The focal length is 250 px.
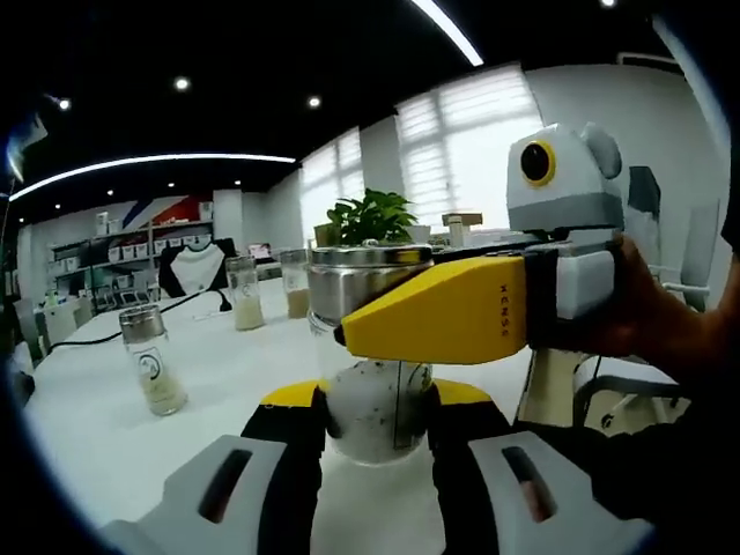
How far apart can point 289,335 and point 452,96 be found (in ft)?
9.33

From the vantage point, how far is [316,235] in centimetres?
122.4

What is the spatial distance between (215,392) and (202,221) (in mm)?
5100

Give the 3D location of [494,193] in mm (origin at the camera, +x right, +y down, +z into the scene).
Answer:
(1116, -781, 2053)

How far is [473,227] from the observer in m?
2.25

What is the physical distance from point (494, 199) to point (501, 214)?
0.528 ft

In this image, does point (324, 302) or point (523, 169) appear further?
point (523, 169)

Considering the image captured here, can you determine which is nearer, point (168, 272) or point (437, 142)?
point (168, 272)

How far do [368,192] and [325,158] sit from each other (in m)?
3.12

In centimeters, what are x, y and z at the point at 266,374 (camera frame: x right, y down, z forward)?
(-11.2, 9.9, 21.2)

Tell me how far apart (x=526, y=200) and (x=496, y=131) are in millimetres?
2475

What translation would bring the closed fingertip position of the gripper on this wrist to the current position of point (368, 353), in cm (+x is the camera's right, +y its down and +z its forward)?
(0.0, -3.2, -6.8)

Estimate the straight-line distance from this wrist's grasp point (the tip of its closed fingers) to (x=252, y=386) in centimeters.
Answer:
13.8

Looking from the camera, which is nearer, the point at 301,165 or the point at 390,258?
the point at 390,258

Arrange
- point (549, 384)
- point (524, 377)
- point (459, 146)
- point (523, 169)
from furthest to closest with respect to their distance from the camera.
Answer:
point (459, 146), point (549, 384), point (524, 377), point (523, 169)

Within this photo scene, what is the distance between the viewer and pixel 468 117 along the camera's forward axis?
79.50 inches

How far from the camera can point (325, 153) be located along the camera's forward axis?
358.8 cm

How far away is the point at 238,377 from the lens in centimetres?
20.0

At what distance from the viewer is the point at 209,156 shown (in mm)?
2672

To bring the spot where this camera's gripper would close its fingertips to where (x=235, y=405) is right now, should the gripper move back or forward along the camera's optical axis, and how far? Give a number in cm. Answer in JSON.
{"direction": "forward", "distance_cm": 2.8}

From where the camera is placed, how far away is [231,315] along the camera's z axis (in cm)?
46.1

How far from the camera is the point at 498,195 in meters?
2.03

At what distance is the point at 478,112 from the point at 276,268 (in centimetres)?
299.9

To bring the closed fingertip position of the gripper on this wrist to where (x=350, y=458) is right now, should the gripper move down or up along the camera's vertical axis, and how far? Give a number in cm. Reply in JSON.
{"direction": "down", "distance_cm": 3.0}

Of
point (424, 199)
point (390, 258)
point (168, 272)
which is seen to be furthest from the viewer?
point (424, 199)

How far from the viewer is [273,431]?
6.5 centimetres

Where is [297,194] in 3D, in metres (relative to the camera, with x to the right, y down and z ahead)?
(-1.509, -1.514, 4.242)
